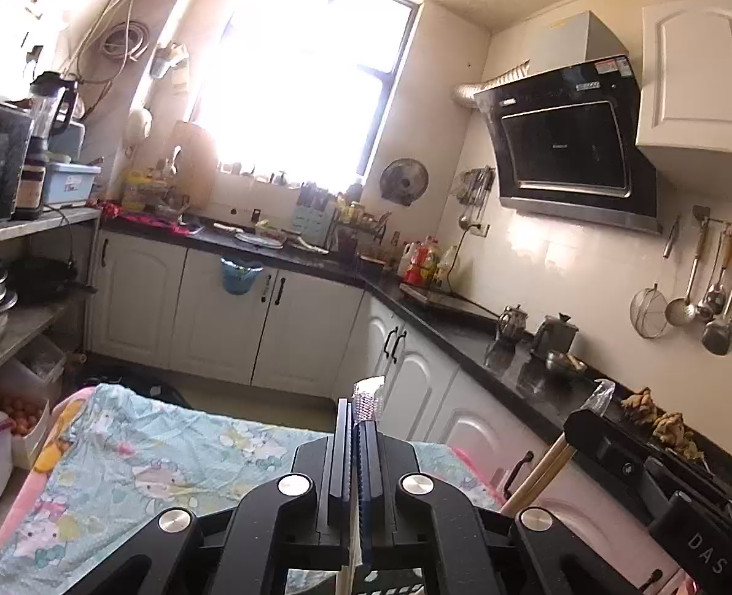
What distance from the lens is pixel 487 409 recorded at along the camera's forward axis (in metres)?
0.86

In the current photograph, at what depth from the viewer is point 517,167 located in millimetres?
1560

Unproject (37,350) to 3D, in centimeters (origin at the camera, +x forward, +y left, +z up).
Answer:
(94.6, 114.9, -16.3)

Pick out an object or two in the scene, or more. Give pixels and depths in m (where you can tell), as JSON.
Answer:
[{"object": "black counter", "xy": [472, 337]}, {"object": "pale blue cartoon cloth", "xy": [153, 472], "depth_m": 0.430}]

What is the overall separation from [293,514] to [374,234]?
214.8 centimetres

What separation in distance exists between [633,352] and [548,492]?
2.220 ft

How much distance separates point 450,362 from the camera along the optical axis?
105.0 centimetres

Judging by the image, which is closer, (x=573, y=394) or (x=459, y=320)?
(x=573, y=394)

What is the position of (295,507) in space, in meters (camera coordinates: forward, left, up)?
(0.069, 0.015, -0.044)

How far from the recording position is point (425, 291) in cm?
165.1

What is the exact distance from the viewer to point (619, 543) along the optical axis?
0.43 meters

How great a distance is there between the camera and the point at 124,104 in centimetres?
138.4

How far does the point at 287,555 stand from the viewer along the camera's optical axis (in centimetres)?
6.2

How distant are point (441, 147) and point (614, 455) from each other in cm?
239.8

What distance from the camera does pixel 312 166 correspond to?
214.8cm

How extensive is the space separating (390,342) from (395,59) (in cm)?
189.5

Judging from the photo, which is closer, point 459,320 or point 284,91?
point 459,320

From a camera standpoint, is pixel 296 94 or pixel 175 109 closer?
pixel 175 109
